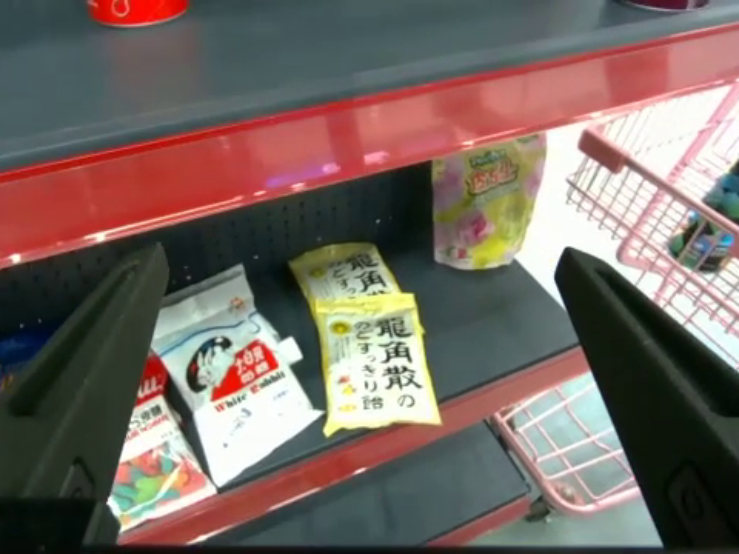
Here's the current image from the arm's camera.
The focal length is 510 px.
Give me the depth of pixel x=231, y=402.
55.1 cm
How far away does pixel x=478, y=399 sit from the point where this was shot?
63.1 cm
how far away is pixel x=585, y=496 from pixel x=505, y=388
54.4 cm
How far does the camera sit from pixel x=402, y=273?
75.0 cm
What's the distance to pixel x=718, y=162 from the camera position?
87.5 cm
